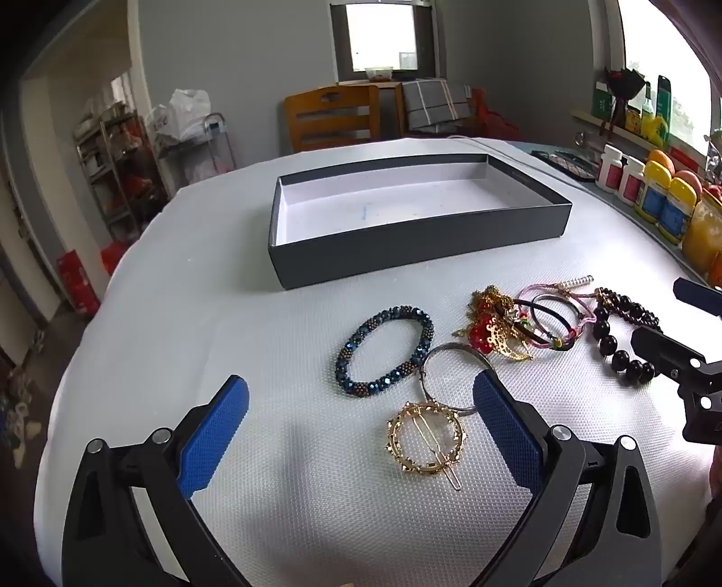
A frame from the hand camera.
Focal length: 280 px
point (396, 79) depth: 98.7 centimetres
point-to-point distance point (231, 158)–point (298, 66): 52.6 centimetres
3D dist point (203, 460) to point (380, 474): 8.2 centimetres
